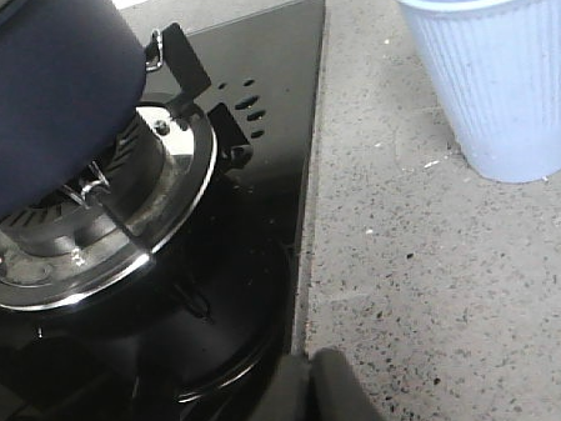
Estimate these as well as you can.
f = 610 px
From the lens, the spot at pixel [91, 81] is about 30.3cm away.
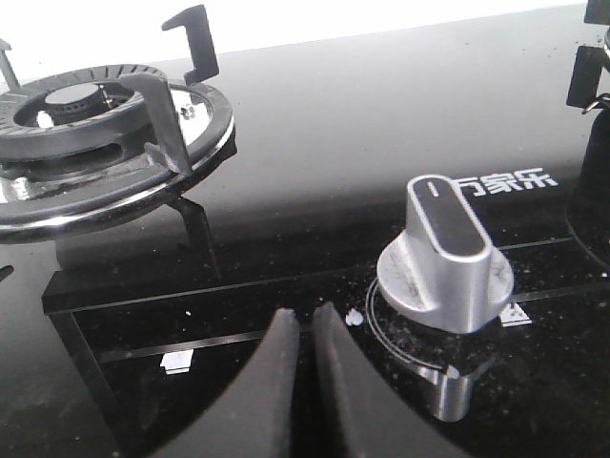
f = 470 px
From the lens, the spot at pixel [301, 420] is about 11.4cm away.
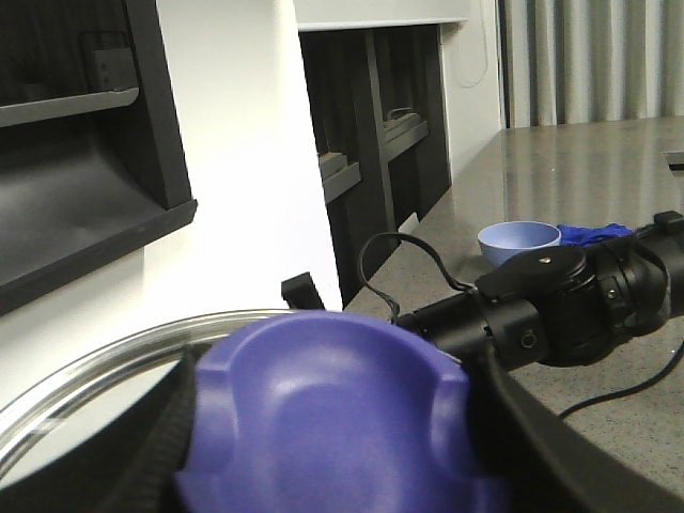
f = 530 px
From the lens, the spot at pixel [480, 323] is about 31.9cm away.
